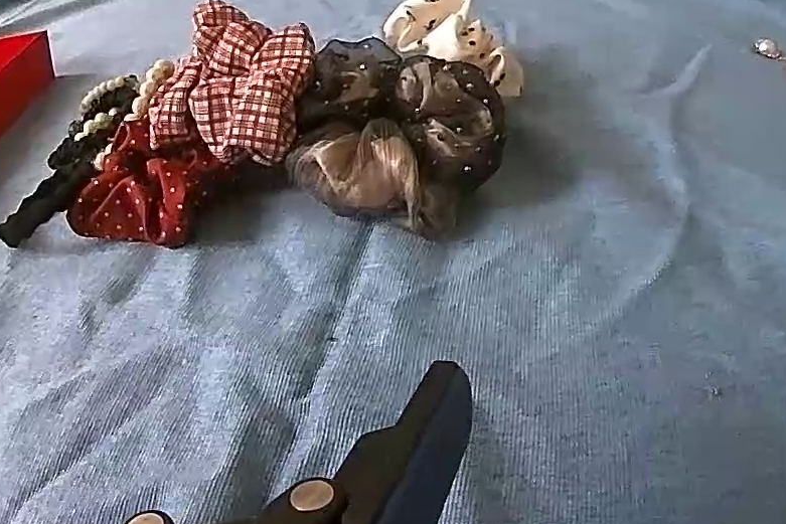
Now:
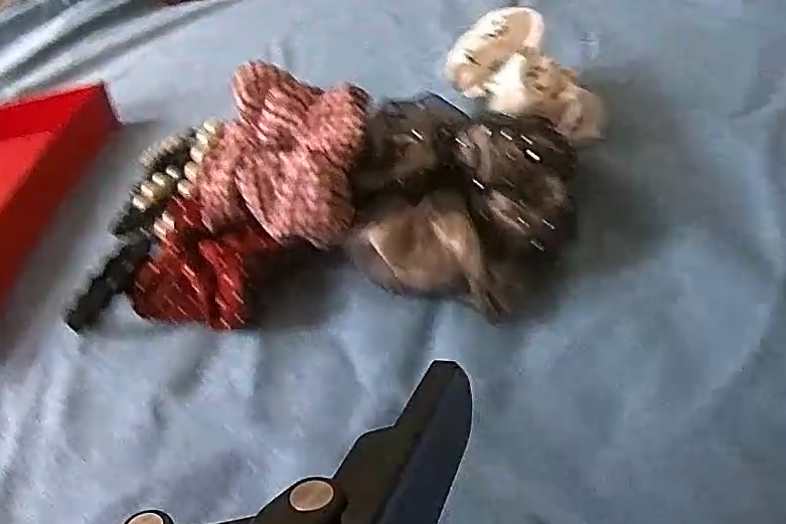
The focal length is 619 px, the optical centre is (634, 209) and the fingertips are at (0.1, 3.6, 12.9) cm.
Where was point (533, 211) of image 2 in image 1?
[466, 139]
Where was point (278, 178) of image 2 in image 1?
[230, 97]
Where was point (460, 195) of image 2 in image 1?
[398, 125]
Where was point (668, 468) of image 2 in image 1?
[589, 361]
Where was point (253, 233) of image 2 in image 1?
[197, 155]
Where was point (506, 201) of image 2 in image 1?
[443, 128]
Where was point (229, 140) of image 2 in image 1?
[180, 69]
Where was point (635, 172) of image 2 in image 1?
[549, 129]
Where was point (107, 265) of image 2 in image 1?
[43, 187]
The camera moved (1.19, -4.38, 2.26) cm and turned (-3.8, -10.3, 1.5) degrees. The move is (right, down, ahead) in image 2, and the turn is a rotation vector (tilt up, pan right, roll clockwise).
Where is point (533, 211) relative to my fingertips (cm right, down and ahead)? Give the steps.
Same point in image 1: (466, 139)
Lens distortion: small
With the camera's turn undone = (466, 139) rotated by (3.8, 10.3, -1.5) degrees = (578, 103)
Parallax in y = 103 − 211 = -108 px
Pixels from centre = 103 − 209 = -106 px
Depth = (focal length × move down − pixels from centre × move ahead) ÷ parallax = (619 × (-4.38) − (-106) × 2.26) ÷ (-108) = (-2711.22 − (-239.56)) ÷ (-108) = -2471.66 ÷ (-108) = 22.9 cm
Right of the camera = (x − centre x) × depth ÷ focal length = (533 − 634) × 22.9 ÷ 619 = -3.7 cm
Down from the camera = (y − centre y) × depth ÷ focal length = (211 − 209) × 22.9 ÷ 619 = 0.1 cm
From the fingertips = (right, down, depth) − fingertips = (-3.7, 0.1, 22.9) − (0.1, 3.6, 12.9) = (-3.8, -3.5, 10.0) cm
If I closed now, would that point be between the fingertips? no
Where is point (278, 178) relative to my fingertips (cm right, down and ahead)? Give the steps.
Same point in image 1: (230, 97)
Lens distortion: too large to triangulate
Depth by eye ≈ 21.2 cm
Right of the camera ≈ -13.9 cm
Down from the camera ≈ -1.2 cm
From the fingertips = (right, down, depth) − fingertips = (-13.9, -1.2, 21.2) − (0.1, 3.6, 12.9) = (-14.0, -4.8, 8.3) cm
If I closed now, would that point be between the fingertips? no
